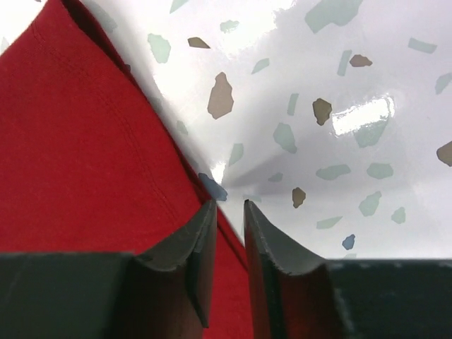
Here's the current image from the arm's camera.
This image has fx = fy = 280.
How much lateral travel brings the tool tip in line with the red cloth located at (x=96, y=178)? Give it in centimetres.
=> left 8.3 centimetres
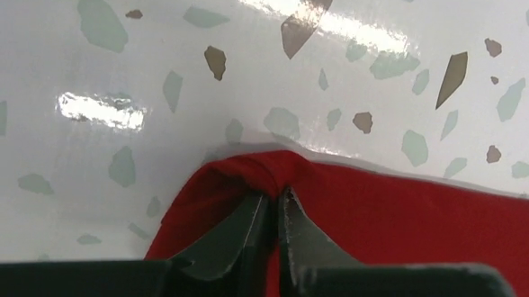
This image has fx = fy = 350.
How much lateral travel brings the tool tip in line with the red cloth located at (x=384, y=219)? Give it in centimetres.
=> right 5.2 centimetres
